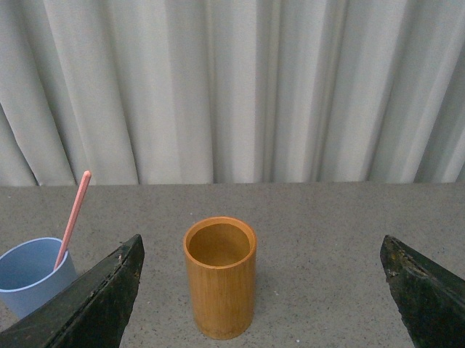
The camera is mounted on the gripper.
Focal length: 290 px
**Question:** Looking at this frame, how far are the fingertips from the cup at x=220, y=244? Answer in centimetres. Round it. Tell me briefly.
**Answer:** Looks like 27 cm.

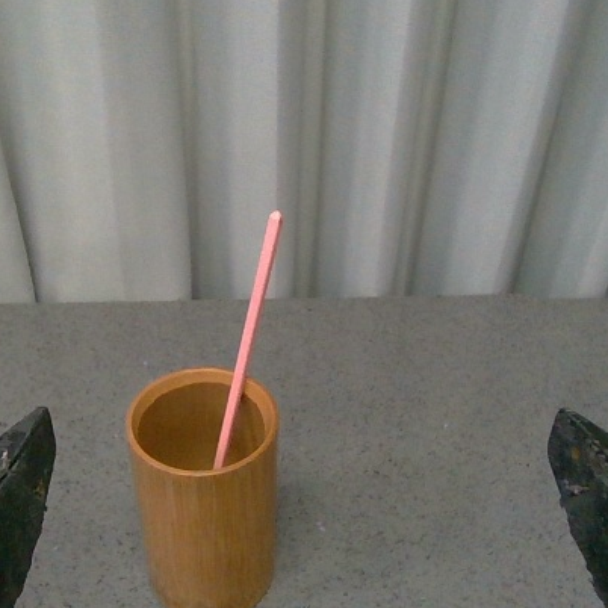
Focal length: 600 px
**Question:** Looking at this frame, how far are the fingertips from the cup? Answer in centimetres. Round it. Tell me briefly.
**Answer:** Looks like 22 cm.

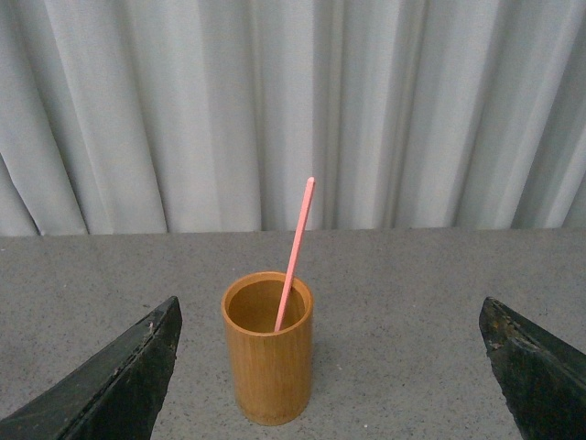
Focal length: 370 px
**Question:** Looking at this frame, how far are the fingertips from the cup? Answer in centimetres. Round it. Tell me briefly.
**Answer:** Looks like 22 cm.

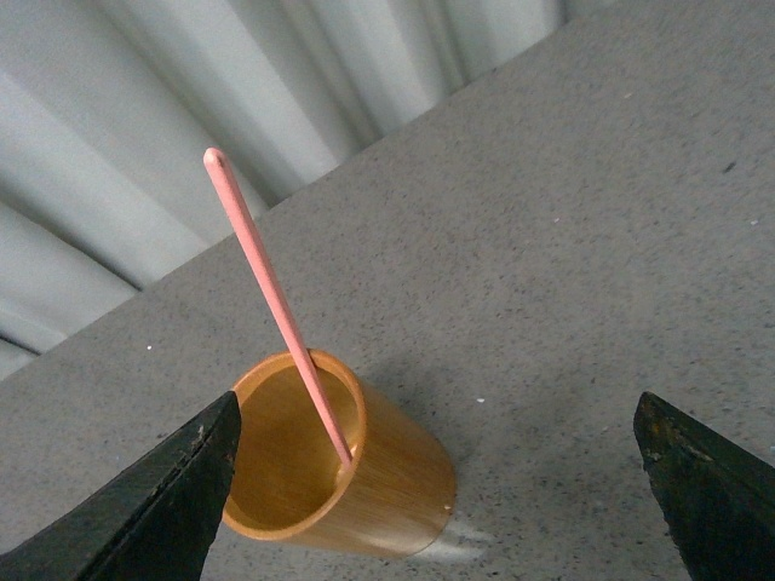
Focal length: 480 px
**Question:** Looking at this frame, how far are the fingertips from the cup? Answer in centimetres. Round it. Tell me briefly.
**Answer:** Looks like 13 cm.

